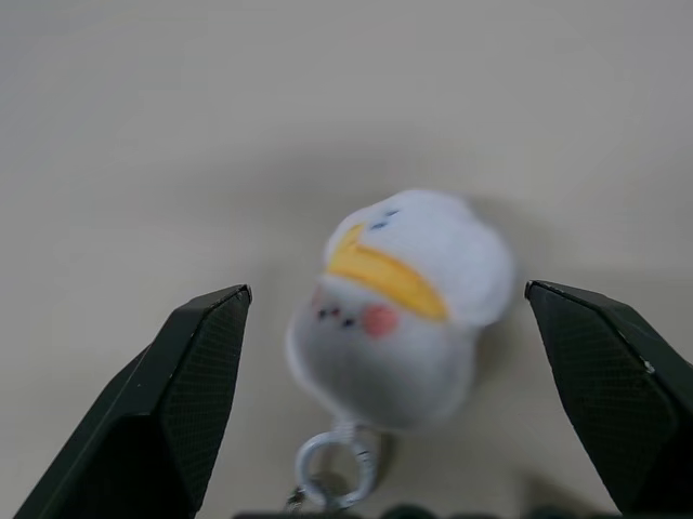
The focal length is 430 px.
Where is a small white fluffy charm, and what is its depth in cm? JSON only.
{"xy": [417, 276], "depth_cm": 10.3}
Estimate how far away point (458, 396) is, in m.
0.102
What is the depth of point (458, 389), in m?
0.102
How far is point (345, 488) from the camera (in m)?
0.110
